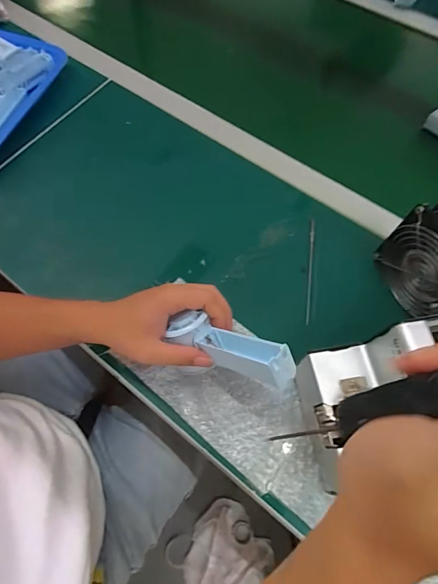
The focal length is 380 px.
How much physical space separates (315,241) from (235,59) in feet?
2.546

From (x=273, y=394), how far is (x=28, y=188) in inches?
19.08

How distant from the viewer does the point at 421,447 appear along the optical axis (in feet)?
0.462

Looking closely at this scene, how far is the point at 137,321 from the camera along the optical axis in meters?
0.372

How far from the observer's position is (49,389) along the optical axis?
1.816 ft

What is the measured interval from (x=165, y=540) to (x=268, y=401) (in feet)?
2.530

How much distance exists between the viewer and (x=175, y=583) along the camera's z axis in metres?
0.957

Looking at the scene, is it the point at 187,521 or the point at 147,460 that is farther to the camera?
the point at 187,521

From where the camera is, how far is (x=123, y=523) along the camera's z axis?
499mm

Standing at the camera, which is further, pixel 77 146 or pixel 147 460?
pixel 77 146

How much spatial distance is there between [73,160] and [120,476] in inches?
19.03

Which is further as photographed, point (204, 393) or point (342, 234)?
point (342, 234)

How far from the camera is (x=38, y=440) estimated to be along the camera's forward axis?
40.1 centimetres

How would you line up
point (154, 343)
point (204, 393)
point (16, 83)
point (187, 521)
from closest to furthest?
point (154, 343) < point (204, 393) < point (16, 83) < point (187, 521)

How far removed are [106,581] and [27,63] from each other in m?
0.756

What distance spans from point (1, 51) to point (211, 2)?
586 millimetres

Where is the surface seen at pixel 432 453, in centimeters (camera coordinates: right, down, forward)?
(7.0, 5.3, 13.7)

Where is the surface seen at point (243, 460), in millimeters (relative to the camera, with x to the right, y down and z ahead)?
(24, 172, 408)

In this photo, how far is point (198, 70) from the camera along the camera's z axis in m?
1.124

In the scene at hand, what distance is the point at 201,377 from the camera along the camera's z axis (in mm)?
436

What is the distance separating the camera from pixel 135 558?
515mm

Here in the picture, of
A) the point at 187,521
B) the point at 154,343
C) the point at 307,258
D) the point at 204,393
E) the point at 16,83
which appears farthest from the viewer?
the point at 187,521

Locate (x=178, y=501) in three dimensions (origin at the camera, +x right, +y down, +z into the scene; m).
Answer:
(-0.061, 0.302, 0.570)
